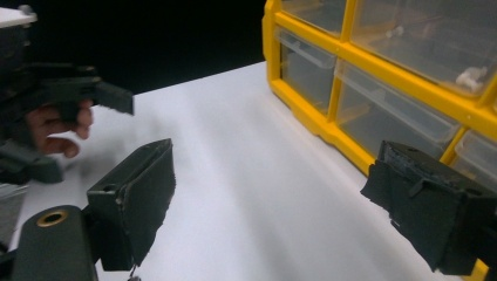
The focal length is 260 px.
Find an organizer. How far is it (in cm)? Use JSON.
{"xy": [382, 64], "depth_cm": 20.2}
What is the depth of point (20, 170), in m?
0.168
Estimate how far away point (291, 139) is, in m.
0.319
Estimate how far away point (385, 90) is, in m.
0.203
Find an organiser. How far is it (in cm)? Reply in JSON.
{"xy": [372, 114], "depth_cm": 23.7}
